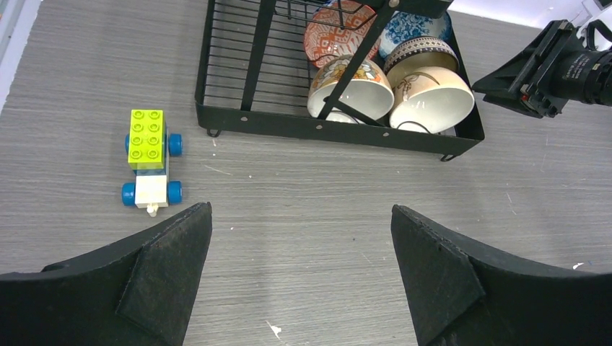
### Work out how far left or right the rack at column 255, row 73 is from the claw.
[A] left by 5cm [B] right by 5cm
[A] left by 5cm

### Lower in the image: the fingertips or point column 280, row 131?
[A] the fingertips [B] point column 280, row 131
[A] the fingertips

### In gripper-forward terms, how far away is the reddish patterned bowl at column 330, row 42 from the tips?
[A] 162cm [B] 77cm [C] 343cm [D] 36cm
[D] 36cm

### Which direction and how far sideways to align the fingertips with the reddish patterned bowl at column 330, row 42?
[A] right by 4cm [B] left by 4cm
[A] right by 4cm

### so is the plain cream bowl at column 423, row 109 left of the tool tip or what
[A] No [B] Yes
[A] No

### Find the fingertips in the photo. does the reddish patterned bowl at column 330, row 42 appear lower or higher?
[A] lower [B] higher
[B] higher

